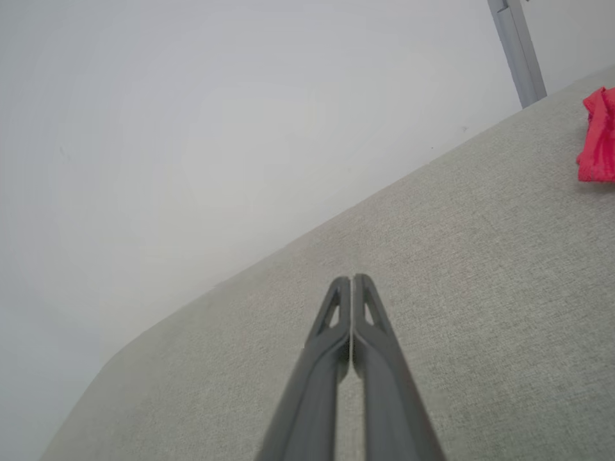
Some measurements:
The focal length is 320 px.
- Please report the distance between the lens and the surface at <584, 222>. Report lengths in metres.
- It's roughly 0.190 metres from the lens.
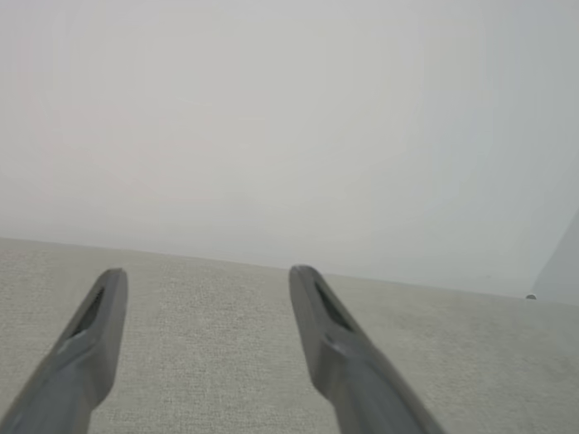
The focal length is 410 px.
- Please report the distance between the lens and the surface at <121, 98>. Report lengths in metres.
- It's roughly 0.499 metres from the lens.
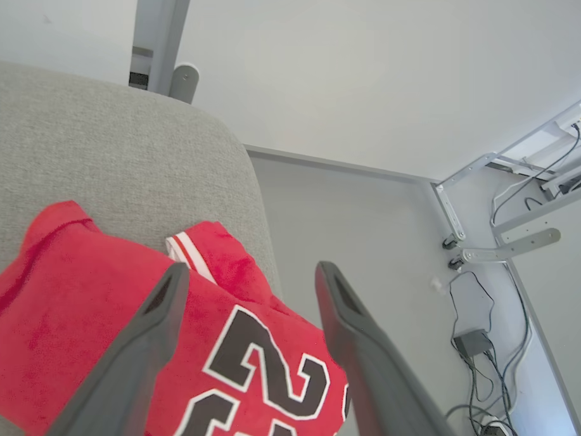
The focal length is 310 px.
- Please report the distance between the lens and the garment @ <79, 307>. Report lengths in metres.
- It's roughly 0.169 metres from the lens.
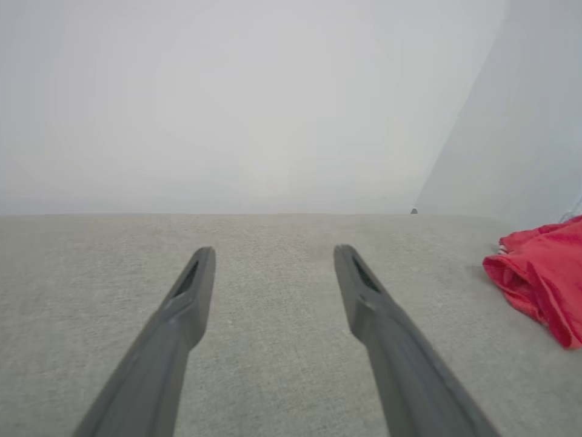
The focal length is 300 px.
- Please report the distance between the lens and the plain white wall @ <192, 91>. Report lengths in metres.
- It's roughly 0.415 metres from the lens.
